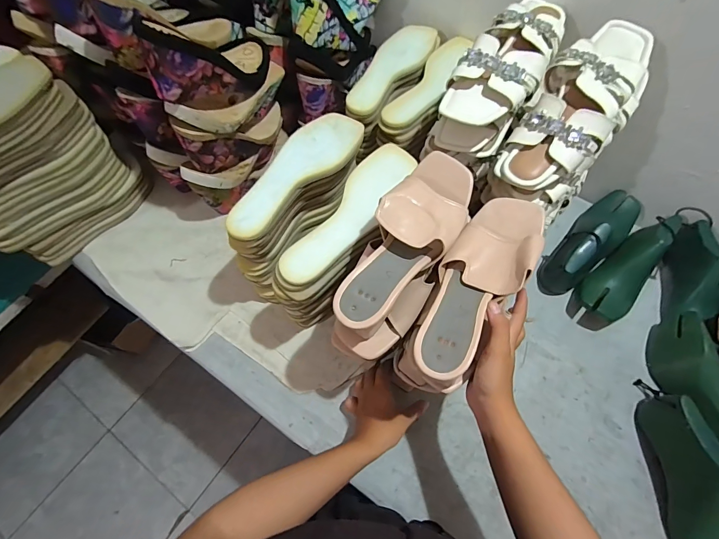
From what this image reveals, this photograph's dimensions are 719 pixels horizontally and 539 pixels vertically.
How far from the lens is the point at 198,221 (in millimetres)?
682

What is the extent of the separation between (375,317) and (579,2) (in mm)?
526

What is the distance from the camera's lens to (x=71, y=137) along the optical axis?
537 millimetres

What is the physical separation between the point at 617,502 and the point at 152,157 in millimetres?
872

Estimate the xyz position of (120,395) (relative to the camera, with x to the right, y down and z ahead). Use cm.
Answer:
(-85.2, 45.2, 122.4)

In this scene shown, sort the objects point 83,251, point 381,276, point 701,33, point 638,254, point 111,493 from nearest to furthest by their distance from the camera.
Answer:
point 381,276, point 701,33, point 638,254, point 83,251, point 111,493

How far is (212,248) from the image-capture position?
65.6 centimetres

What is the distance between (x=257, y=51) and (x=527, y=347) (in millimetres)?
657

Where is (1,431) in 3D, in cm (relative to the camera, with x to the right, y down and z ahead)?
(-119.5, 54.3, 112.9)

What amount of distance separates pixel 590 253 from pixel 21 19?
92.7 centimetres

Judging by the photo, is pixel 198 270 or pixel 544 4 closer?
pixel 544 4

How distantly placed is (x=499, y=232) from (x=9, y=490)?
1613 mm

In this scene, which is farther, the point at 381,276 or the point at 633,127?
the point at 633,127

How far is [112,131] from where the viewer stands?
734mm

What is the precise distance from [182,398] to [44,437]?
0.444 m

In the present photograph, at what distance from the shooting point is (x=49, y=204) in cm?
56.5

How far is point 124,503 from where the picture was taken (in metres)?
1.079

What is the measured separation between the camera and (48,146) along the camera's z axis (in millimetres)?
512

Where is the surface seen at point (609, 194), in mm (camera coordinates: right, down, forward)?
(471, -140, 695)

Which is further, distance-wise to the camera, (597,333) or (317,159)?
(597,333)

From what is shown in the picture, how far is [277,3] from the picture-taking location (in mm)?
589

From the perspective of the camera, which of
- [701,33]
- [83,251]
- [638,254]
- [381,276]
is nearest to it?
[381,276]

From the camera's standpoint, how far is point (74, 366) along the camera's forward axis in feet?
4.199
